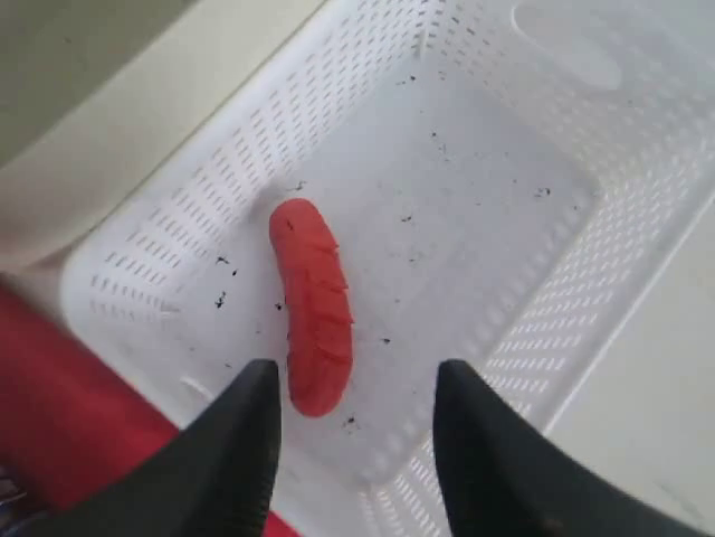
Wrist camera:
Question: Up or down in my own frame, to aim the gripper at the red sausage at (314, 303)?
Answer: Move down.

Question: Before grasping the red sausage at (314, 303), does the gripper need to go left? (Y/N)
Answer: Y

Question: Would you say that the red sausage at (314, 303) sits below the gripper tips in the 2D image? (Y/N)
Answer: N.

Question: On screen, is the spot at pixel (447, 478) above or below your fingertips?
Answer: In the picture, the spot at pixel (447, 478) is below the fingertips.

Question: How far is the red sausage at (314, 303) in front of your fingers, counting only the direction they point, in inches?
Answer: 4.3 in from the fingertips.

